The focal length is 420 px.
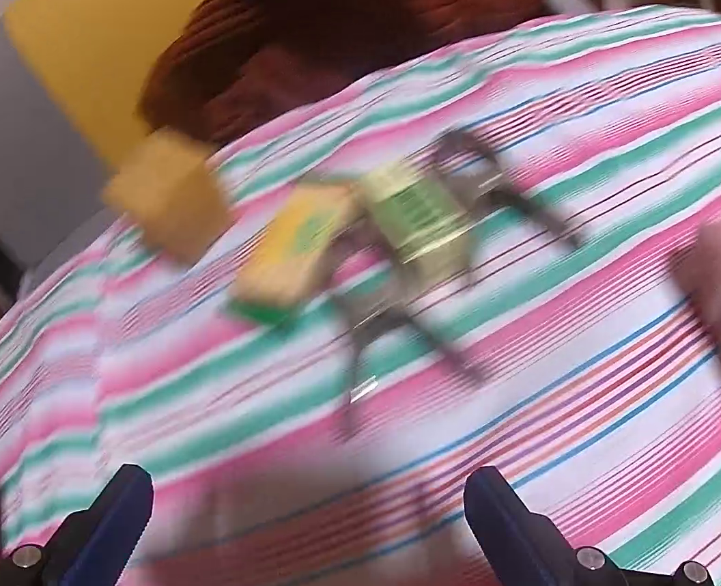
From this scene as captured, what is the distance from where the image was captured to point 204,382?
223mm

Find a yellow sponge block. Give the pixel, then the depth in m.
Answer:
[170,199], 0.236 m

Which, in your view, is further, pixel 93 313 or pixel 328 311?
pixel 93 313

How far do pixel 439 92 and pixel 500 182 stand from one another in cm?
13.2

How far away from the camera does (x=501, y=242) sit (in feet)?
0.728

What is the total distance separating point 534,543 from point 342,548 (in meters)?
0.111

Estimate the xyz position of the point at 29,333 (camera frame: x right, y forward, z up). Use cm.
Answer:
(-31.7, 31.3, -2.9)

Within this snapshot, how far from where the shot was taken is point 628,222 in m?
0.205

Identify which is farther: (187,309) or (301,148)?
(301,148)

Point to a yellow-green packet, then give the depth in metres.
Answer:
[303, 243], 0.235 metres

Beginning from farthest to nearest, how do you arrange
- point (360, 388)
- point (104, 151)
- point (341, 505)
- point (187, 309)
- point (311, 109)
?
point (104, 151) > point (311, 109) > point (187, 309) > point (360, 388) > point (341, 505)

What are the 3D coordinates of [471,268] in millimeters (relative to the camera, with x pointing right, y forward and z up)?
(59, 219, 14)

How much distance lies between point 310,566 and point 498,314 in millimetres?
146

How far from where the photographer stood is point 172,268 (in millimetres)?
287

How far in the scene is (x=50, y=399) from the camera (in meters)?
0.251

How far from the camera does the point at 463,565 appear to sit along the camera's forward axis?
0.456 ft

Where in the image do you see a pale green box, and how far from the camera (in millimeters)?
[419,216], 209 millimeters

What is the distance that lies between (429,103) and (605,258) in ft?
0.594

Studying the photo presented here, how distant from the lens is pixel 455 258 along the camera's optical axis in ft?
0.684

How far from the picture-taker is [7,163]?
2.141 ft
